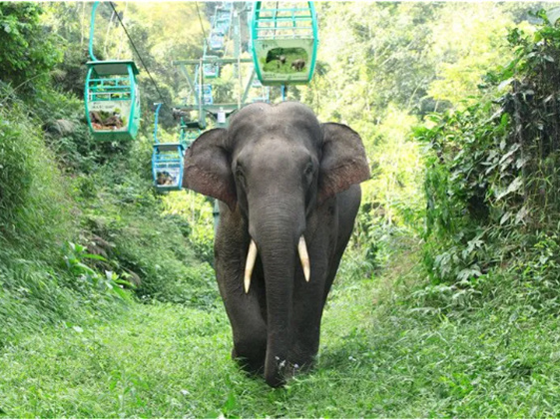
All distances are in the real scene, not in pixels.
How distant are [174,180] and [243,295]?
14563mm

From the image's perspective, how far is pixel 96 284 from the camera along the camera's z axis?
1230 centimetres

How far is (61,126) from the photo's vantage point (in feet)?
66.9

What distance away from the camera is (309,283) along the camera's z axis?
7.07 metres

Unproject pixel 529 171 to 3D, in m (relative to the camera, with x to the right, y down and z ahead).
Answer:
(2.32, -0.36, 8.54)

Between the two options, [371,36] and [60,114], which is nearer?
[60,114]

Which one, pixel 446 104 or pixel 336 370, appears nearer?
pixel 336 370

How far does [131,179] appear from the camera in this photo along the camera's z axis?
23.8m

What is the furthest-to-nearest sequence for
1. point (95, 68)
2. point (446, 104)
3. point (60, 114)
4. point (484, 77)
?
point (446, 104) > point (60, 114) > point (95, 68) > point (484, 77)

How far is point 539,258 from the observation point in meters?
7.89

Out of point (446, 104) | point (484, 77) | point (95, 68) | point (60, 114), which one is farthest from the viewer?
point (446, 104)

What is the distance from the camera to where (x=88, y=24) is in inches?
1752

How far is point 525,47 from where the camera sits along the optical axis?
341 inches

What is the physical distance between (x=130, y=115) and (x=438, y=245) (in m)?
6.59

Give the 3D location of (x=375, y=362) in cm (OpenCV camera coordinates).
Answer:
(71, 113, 680)

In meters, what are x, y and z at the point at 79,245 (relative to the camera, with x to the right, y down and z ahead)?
(-2.73, 0.49, 12.48)

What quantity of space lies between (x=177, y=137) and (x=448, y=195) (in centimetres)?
3681

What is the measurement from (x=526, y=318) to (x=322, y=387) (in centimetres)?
194

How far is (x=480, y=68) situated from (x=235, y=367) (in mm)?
21734

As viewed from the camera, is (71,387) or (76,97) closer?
(71,387)

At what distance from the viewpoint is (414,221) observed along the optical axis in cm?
1196

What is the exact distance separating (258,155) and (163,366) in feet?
6.33

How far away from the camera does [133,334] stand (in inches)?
393
